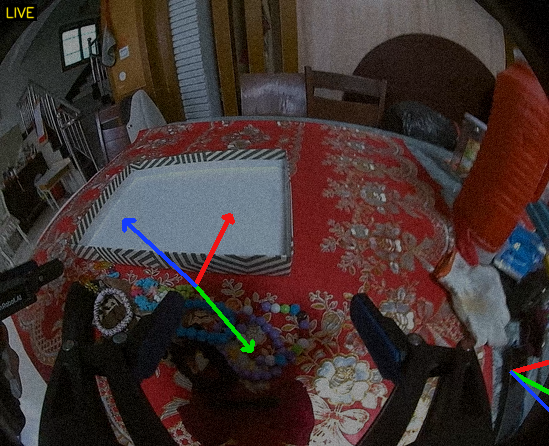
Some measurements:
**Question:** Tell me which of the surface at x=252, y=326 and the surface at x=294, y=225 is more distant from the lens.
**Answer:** surface at x=294, y=225

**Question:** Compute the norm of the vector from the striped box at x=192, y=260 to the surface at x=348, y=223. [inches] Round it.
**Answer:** 8

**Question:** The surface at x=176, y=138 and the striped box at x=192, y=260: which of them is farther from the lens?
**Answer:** surface at x=176, y=138

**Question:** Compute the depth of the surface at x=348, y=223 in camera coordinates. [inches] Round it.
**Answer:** 10

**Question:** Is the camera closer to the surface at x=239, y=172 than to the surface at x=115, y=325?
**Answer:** No.

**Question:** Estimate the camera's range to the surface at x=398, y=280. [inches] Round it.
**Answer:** 8

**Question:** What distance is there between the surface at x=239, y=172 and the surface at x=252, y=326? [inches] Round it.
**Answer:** 10

